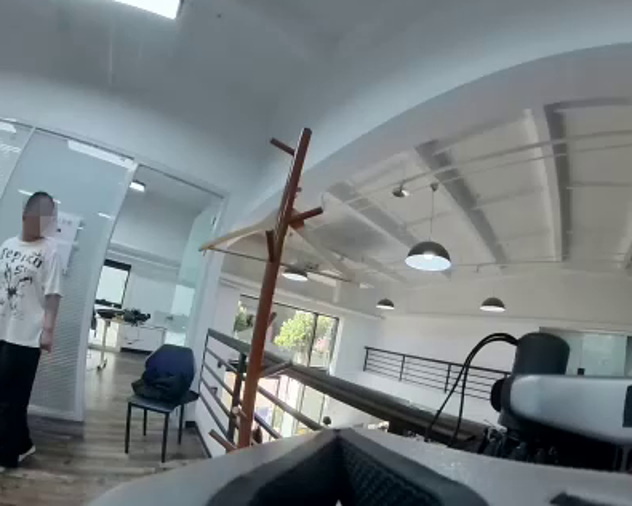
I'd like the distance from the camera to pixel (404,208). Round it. Looking through the camera, pixel (404,208) is about 405 centimetres away.
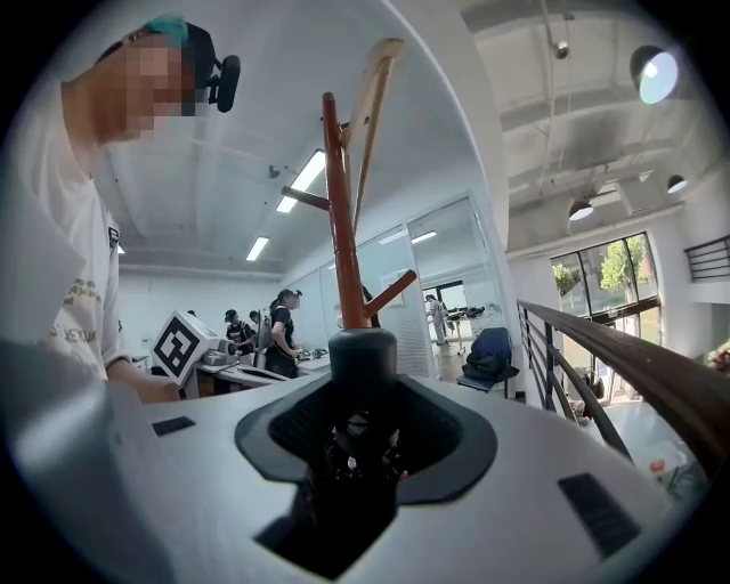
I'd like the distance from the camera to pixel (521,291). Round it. Looking through the camera, pixel (521,291) is about 335 centimetres away.
